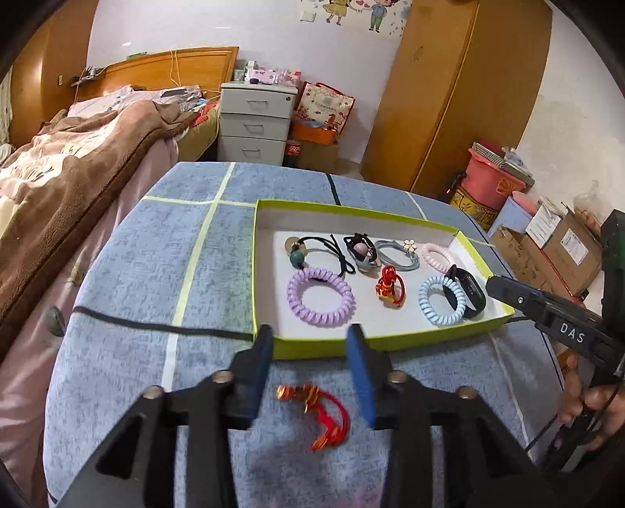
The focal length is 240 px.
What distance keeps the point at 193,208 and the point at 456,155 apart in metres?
1.146

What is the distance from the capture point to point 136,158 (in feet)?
1.459

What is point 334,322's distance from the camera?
179mm

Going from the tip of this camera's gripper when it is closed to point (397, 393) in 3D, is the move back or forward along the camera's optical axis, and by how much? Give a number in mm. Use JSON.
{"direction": "back", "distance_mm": 62}

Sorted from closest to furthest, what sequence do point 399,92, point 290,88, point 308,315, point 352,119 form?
point 308,315
point 290,88
point 399,92
point 352,119

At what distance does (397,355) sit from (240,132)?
1.300 metres

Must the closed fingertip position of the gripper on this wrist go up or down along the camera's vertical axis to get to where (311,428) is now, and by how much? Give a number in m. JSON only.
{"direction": "down", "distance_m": 0.064}

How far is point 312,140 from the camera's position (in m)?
1.395

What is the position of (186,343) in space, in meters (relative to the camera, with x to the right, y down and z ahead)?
(-0.083, 0.051, 0.143)

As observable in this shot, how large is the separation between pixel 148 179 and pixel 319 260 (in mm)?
547

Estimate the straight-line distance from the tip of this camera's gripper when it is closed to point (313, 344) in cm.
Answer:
1.3

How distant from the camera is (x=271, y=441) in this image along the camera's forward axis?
11.5 centimetres

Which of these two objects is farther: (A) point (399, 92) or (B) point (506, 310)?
(A) point (399, 92)

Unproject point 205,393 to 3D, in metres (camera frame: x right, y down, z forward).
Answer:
(-0.033, 0.040, 0.065)

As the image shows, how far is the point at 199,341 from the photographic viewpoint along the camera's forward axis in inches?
5.77

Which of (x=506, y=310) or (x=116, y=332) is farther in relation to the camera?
(x=506, y=310)

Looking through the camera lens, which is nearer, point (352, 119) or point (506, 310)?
point (506, 310)

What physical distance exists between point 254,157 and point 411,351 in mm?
1324

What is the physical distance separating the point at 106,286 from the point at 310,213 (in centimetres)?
21.1

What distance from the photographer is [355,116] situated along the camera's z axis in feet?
4.811

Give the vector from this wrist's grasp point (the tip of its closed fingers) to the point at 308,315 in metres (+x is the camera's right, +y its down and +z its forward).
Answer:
(0.000, 0.000, 0.046)

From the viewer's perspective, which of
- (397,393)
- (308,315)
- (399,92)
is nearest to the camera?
(397,393)

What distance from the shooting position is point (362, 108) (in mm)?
1420

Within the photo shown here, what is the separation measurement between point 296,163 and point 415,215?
51.36 inches

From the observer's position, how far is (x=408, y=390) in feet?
0.222

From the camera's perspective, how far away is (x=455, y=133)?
2.664 feet

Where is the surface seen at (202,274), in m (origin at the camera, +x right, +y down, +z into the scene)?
(-0.089, 0.004, 0.188)
